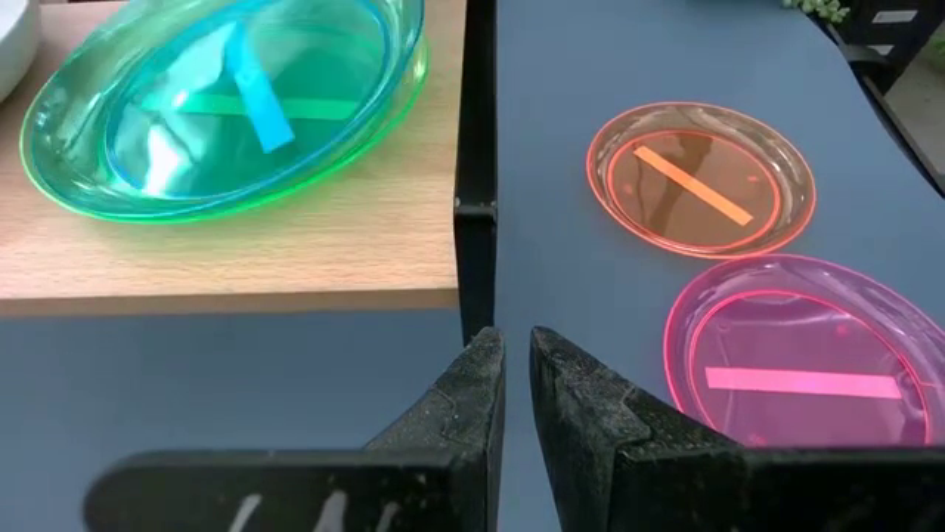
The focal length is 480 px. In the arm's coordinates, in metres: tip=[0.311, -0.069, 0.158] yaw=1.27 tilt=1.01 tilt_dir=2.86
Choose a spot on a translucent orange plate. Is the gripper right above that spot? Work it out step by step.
Translucent orange plate: at (700, 179)
Where the gripper would land: (508, 507)
Gap right in the picture ≈ 0.150 m
Gap up in the picture ≈ 0.215 m
Picture right, in the arm's axes = (cos(yaw), sin(yaw)) = (cos(1.27), sin(1.27)) = (0.296, 0.955)
Picture up, in the arm's axes = (-sin(yaw), cos(yaw)) = (-0.955, 0.296)
Move = gap right * picture right + gap up * picture up = 0.150 * (0.296, 0.955) + 0.215 * (-0.955, 0.296) = (-0.161, 0.207) m
Target = tip + move = (0.311, -0.069) + (-0.161, 0.207) = (0.150, 0.138) m
Length of the move = sqrt((-0.161)^2 + 0.207^2) = 0.262 m
Lined up (within 0.02 m)? 0.262 >= 0.02, so no
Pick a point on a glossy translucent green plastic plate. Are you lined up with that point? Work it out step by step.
Glossy translucent green plastic plate: at (217, 98)
Where the gripper would land: (508, 507)
Gap right in the picture ≈ -0.113 m
Gap up in the picture ≈ 0.119 m
Picture right, in the arm's axes = (cos(yaw), sin(yaw)) = (cos(1.27), sin(1.27)) = (0.296, 0.955)
Picture up, in the arm's axes = (-sin(yaw), cos(yaw)) = (-0.955, 0.296)
Move = gap right * picture right + gap up * picture up = -0.113 * (0.296, 0.955) + 0.119 * (-0.955, 0.296) = (-0.147, -0.073) m
Target = tip + move = (0.311, -0.069) + (-0.147, -0.073) = (0.164, -0.142) m
Length of the move = sqrt((-0.147)^2 + (-0.073)^2) = 0.164 m
Lined up (within 0.02 m)? 0.164 >= 0.02, so no
